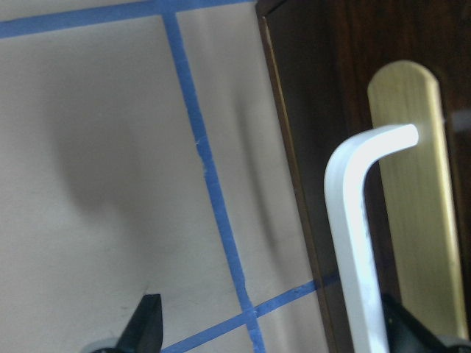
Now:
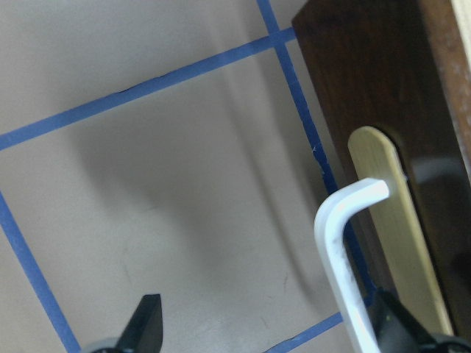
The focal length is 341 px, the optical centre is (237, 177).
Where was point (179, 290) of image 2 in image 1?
[4, 292]
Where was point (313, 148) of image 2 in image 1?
[196, 141]
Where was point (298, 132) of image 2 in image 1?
[181, 120]
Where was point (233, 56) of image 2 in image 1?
[109, 17]
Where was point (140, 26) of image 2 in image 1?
out of view
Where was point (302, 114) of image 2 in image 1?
[189, 100]
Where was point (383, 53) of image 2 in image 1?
moved
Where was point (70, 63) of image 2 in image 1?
out of view
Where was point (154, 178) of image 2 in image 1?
out of view
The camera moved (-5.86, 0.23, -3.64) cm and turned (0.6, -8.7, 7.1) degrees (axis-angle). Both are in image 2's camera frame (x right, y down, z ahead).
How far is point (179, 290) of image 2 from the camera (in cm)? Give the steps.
Same point in image 1: (4, 292)
Lens distortion: small
With the camera's turn undone = (4, 292) rotated by (-0.6, 8.7, -7.1) degrees = (87, 309)
Disparity in x = 87 − 179 = -92 px
Pixels from centre = 87 − 237 = -150 px
Depth = (focal length × move right − pixels from centre × move ahead) ÷ disparity = (341 × (-5.86) − (-150) × (-3.64)) ÷ (-92) = (-1998.26 − 546) ÷ (-92) = -2544.26 ÷ (-92) = 27.7 cm
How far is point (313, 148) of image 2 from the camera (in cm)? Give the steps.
Same point in image 1: (196, 141)
Lens distortion: small
With the camera's turn undone = (196, 141) rotated by (-0.6, 8.7, -7.1) degrees = (244, 147)
Disparity in x = 244 − 313 = -69 px
Pixels from centre = 244 − 237 = 7 px
Depth = (focal length × move right − pixels from centre × move ahead) ÷ disparity = (341 × (-5.86) − 7 × (-3.64)) ÷ (-69) = (-1998.26 − (-25.48)) ÷ (-69) = -1972.78 ÷ (-69) = 28.6 cm
